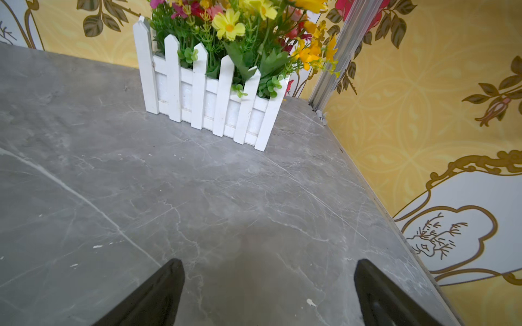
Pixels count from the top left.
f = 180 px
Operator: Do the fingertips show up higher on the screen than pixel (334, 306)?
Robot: yes
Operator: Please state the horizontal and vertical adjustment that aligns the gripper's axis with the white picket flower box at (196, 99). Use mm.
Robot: left 108, up 47
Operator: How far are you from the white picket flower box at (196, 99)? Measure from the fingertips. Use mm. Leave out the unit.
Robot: 255
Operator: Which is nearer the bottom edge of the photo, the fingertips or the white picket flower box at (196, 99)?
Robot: the fingertips
